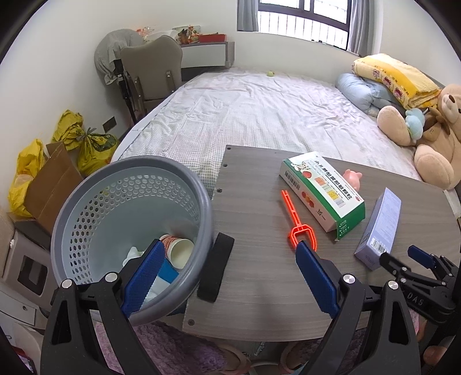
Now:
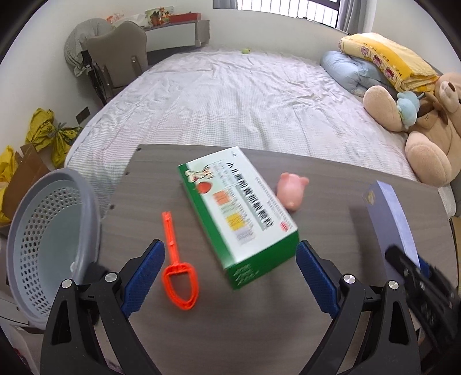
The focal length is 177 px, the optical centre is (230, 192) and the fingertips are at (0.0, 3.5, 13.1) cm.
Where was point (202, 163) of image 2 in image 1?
[300, 160]
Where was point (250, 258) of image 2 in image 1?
[346, 215]
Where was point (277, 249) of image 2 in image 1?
[356, 212]
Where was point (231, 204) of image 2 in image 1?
[327, 185]
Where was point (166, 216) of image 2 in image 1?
[285, 193]
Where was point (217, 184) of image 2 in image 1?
[314, 173]
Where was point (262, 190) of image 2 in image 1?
[339, 178]
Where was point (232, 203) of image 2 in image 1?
[327, 184]
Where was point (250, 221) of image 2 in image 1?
[340, 195]
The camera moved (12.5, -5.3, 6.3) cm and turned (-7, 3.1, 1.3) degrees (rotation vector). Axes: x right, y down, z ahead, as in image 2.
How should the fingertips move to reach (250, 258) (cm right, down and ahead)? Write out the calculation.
Match in image 1: (346, 215)
Lens distortion: too large to triangulate
Estimated depth ≈ 14.3 cm
Right of the camera ≈ 1.7 cm
Down from the camera ≈ 5.6 cm
Offset = (right, down, depth) − fingertips = (1.7, 5.6, 14.3) − (0.0, 3.5, 13.1) = (1.7, 2.1, 1.2) cm
Would the fingertips close on that exact spot? no
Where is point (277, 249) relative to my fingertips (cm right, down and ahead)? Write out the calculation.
Match in image 1: (356, 212)
Lens distortion: too large to triangulate
Estimated depth ≈ 15.3 cm
Right of the camera ≈ 4.3 cm
Down from the camera ≈ 5.2 cm
Offset = (right, down, depth) − fingertips = (4.3, 5.2, 15.3) − (0.0, 3.5, 13.1) = (4.3, 1.7, 2.2) cm
Would the fingertips close on that exact spot? no
